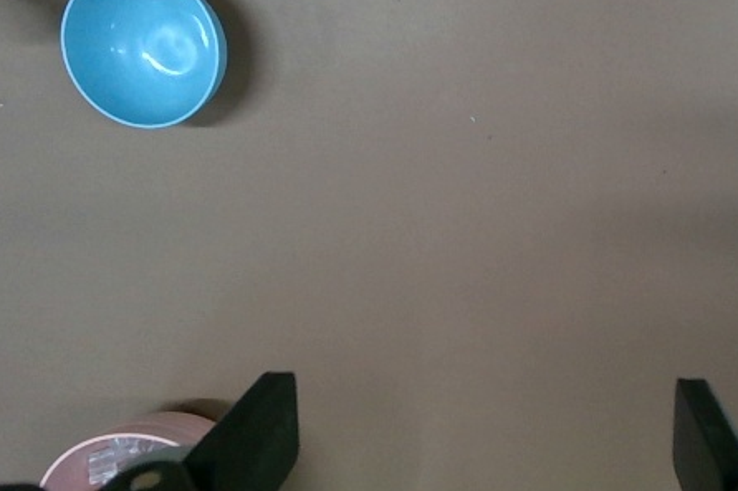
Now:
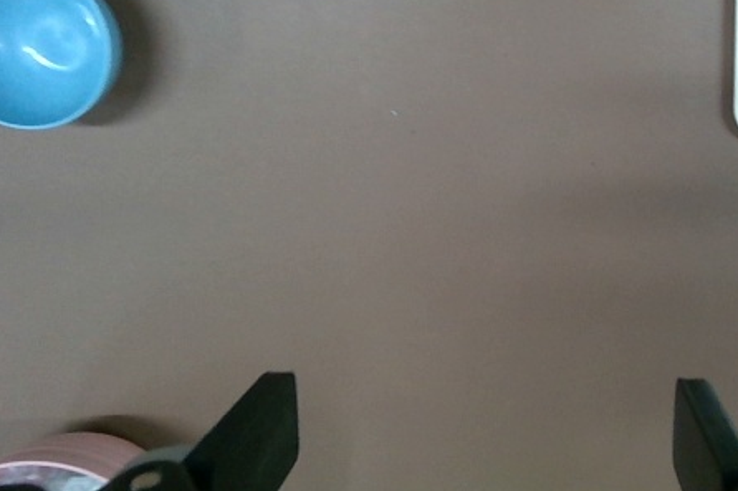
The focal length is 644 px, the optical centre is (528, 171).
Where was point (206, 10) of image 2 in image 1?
[302, 21]
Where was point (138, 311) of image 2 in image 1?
[229, 301]
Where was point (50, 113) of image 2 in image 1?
[162, 114]
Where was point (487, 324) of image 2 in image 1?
[556, 328]
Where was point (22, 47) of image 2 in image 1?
[141, 53]
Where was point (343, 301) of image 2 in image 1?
[418, 299]
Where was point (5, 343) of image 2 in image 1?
[113, 325]
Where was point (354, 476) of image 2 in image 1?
[423, 472]
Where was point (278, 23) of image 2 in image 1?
[368, 33]
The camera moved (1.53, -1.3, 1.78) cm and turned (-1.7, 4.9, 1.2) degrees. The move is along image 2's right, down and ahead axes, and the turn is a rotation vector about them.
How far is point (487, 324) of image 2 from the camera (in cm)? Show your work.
Same point in image 1: (556, 328)
Lens distortion: small
With the camera's turn undone = (556, 328) rotated by (1.7, -4.9, -1.2) degrees = (504, 308)
Parallax in x = 504 - 487 = 17 px
Pixels from centre = 504 - 528 = -24 px
Depth = (focal length * move right - pixels from centre * move ahead) / parallax = (644 * 1.53 - (-24) * 1.78) / 17 = (985.32 - (-42.72)) / 17 = 1028.04 / 17 = 60.5 cm
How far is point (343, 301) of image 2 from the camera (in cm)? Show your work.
Same point in image 1: (418, 299)
Lens distortion: small
With the camera's turn undone = (418, 299) rotated by (1.7, -4.9, -1.2) degrees = (364, 284)
Parallax in x = 364 - 343 = 21 px
Pixels from centre = 364 - 528 = -164 px
Depth = (focal length * move right - pixels from centre * move ahead) / parallax = (644 * 1.53 - (-164) * 1.78) / 21 = (985.32 - (-291.92)) / 21 = 1277.24 / 21 = 60.8 cm
